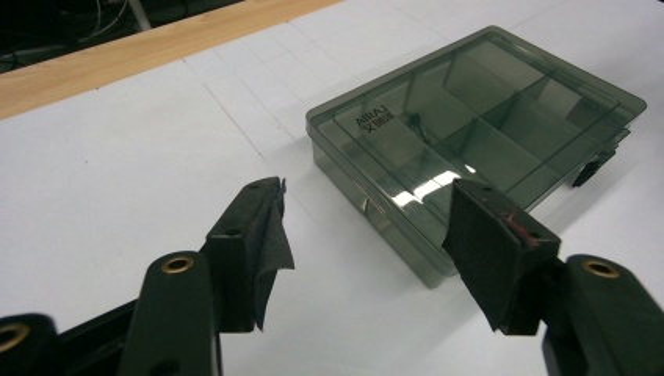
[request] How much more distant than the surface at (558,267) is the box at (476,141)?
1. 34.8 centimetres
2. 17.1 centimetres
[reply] 2
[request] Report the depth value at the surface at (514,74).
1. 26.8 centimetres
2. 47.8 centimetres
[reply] 1
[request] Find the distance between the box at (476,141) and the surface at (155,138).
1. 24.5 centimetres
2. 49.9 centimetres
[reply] 1
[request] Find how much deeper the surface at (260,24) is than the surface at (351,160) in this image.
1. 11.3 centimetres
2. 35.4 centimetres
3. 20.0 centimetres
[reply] 3
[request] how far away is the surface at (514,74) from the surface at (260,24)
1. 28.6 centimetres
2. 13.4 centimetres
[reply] 1
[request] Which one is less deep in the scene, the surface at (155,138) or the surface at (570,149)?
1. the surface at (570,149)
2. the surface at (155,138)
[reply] 1
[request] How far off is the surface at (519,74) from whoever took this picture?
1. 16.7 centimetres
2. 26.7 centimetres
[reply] 2
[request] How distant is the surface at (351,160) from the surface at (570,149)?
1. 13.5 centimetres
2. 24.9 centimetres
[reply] 1
